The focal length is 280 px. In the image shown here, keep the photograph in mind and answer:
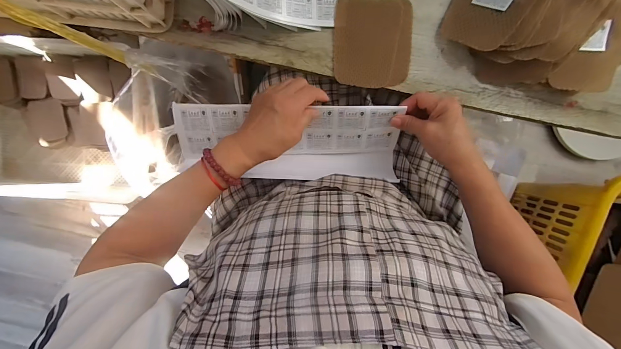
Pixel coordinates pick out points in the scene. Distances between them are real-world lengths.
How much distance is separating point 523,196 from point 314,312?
948 millimetres

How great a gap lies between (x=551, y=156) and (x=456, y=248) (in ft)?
3.31

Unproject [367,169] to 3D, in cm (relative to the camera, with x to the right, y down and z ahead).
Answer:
(9.3, -0.8, 45.2)

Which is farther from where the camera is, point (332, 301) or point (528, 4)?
point (528, 4)

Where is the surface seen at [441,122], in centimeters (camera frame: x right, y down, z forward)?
(16.6, -6.6, 34.9)

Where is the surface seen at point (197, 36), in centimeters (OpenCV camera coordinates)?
(-16.9, -20.7, 41.3)

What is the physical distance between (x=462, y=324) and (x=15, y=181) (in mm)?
1482

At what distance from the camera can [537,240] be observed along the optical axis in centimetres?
33.7

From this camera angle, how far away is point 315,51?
1.342ft

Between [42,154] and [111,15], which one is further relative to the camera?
[42,154]

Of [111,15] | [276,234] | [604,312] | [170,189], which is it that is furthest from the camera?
[604,312]

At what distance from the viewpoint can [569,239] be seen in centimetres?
64.4

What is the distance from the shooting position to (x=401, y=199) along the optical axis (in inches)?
15.24

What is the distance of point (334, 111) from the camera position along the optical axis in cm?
38.5

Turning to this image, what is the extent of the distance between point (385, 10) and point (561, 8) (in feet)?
0.71

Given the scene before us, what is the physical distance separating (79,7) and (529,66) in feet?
2.00

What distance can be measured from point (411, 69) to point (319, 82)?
13.9 cm

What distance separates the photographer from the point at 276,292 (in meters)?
0.20

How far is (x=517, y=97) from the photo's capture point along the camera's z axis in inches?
16.36

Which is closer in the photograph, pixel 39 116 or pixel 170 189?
pixel 170 189

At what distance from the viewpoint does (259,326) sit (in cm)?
17.7

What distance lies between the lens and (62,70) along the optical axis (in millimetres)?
828

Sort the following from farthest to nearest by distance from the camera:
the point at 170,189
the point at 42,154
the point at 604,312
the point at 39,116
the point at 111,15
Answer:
the point at 42,154, the point at 39,116, the point at 604,312, the point at 111,15, the point at 170,189
